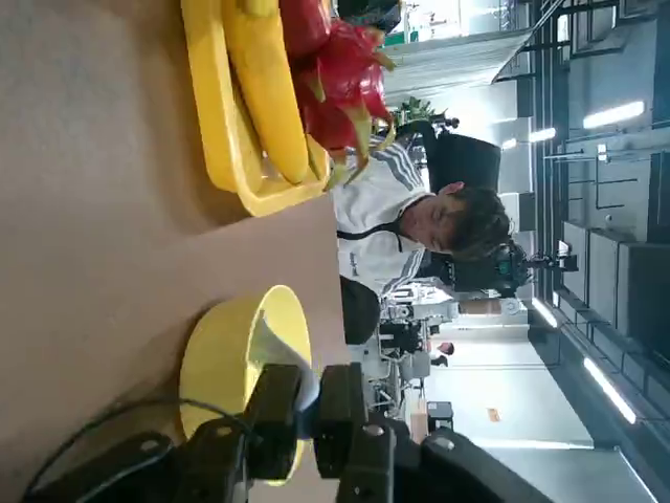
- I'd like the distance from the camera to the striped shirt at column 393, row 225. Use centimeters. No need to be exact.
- 109 centimeters
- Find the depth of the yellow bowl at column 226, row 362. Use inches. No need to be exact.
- 8 inches
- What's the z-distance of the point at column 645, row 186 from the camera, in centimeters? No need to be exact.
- 496 centimeters
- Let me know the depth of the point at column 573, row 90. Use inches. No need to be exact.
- 235 inches
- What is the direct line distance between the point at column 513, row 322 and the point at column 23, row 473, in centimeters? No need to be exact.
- 701 centimeters
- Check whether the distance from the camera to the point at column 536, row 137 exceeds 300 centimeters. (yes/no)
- yes
